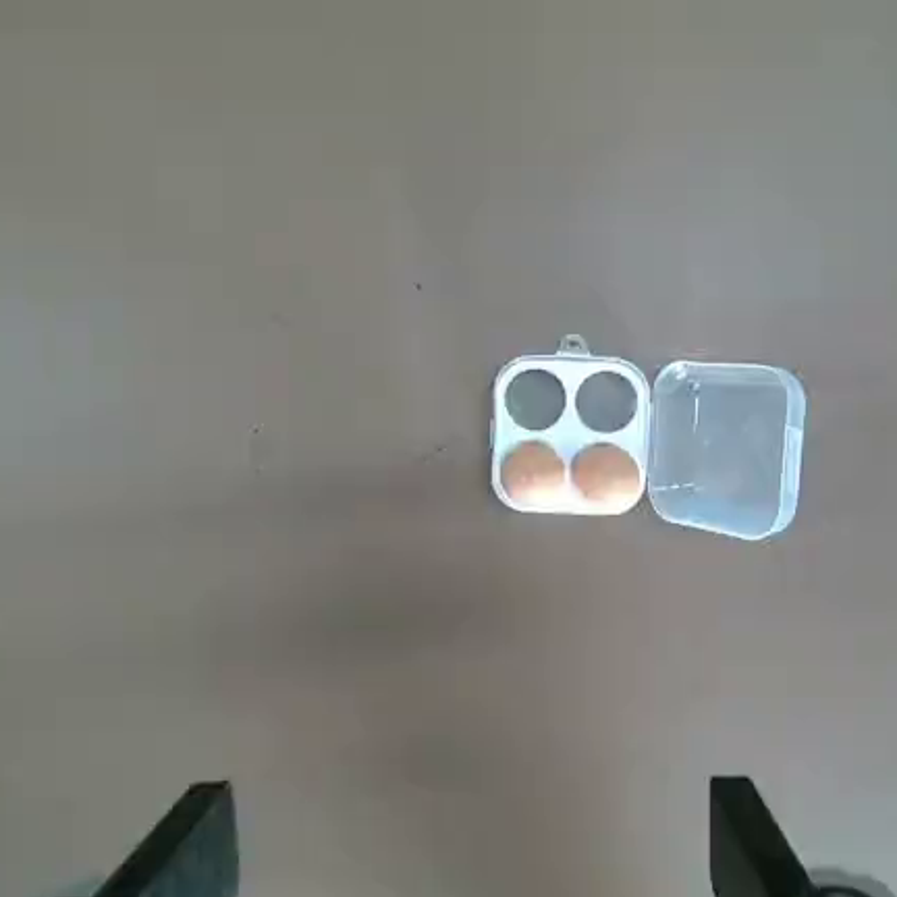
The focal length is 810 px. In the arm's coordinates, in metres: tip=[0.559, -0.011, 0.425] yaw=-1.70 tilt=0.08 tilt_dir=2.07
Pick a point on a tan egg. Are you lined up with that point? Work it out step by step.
Tan egg: pixel (607, 476)
Going straight down, the gripper lands at: (549, 493)
Error right in the picture: about 0.038 m
Error up in the picture: about 0.010 m
Picture right, in the arm's axes = (cos(yaw), sin(yaw)) = (cos(-1.70), sin(-1.70)) = (-0.129, -0.992)
Picture up, in the arm's axes = (-sin(yaw), cos(yaw)) = (0.992, -0.129)
Move = error right * picture right + error up * picture up = 0.038 * (-0.129, -0.992) + 0.010 * (0.992, -0.129) = (0.005, -0.039) m
Target = tip + move = (0.559, -0.011) + (0.005, -0.039) = (0.564, -0.050) m
Distance to move = sqrt(0.005^2 + (-0.039)^2) = 0.039 m
Lined up (within 0.02 m)? 0.039 >= 0.02, so no
